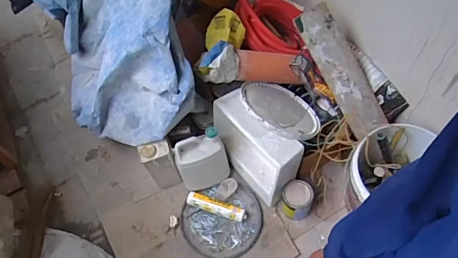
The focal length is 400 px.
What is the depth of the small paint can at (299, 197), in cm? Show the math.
Endpoints: (297, 179), (297, 220)
Real span ~ 14.6 cm
Span in pixels = 220 - 179 = 41 px
Distance = focal length * real span / span in pixels = 400 * 14.6 / 41 = 142.4 cm
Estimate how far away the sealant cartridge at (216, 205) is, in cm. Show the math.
Endpoints: (187, 196), (246, 217)
Real span ~ 22.9 cm
Span in pixels = sqrt((246 - 187)**2 + (217 - 196)**2) = 63 px
Distance = focal length * real span / span in pixels = 400 * 22.9 / 63 = 145.4 cm
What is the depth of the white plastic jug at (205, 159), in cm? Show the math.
Endpoints: (190, 137), (212, 186)
Real span ~ 19.7 cm
Span in pixels = sqrt((212 - 190)**2 + (186 - 137)**2) = 54 px
Distance = focal length * real span / span in pixels = 400 * 19.7 / 54 = 145.9 cm
